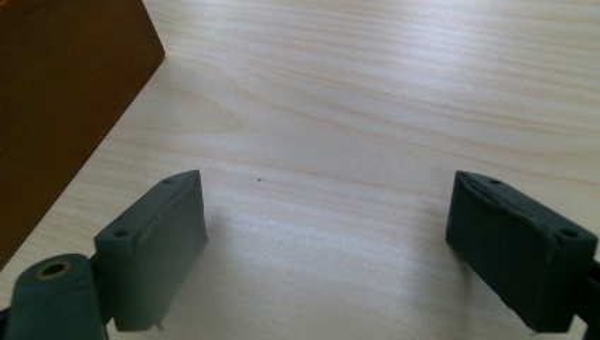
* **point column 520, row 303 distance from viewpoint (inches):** 2.6
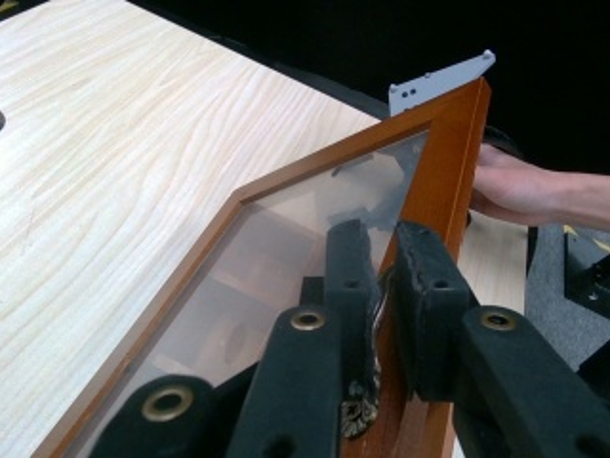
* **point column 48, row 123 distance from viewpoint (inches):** 15.4
